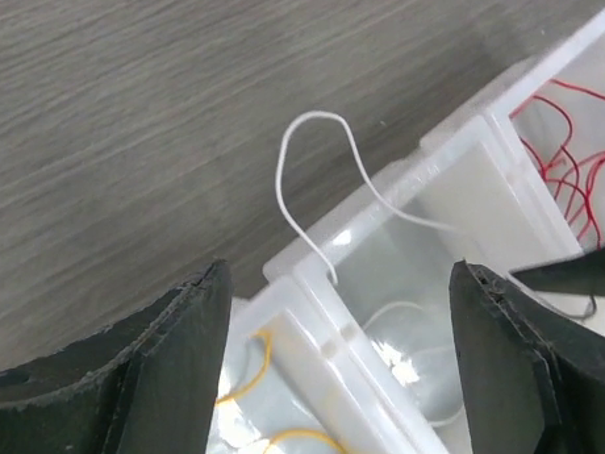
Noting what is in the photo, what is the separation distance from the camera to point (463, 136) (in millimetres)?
255

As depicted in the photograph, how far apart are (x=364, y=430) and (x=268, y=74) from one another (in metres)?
0.18

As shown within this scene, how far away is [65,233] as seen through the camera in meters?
0.27

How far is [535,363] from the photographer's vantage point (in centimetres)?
8.0

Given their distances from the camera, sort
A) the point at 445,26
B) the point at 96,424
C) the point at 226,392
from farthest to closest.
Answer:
the point at 445,26 → the point at 226,392 → the point at 96,424

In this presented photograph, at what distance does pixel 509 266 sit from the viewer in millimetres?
299

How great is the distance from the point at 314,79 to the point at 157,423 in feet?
0.82

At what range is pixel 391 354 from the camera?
0.33 metres

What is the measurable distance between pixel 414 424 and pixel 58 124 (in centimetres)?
20.5

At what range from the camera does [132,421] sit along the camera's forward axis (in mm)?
82

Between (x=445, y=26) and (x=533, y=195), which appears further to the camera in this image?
(x=445, y=26)

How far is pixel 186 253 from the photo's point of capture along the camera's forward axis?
0.28 m

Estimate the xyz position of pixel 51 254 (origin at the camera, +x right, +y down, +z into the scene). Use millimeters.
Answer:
(-109, 12, 263)

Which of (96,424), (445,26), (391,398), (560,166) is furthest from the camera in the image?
(560,166)

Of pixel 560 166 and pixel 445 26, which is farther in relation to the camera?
pixel 560 166

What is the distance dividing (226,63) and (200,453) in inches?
8.63

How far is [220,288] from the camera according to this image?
0.13 m

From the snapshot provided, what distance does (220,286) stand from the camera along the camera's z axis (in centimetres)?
13.4

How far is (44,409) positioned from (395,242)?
281 mm

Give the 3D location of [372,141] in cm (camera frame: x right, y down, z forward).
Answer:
(4.2, -5.0, 32.7)

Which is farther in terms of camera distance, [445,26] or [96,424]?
[445,26]

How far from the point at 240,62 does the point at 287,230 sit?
0.09 metres

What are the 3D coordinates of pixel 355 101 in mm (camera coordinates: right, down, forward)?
(31, -72, 323)
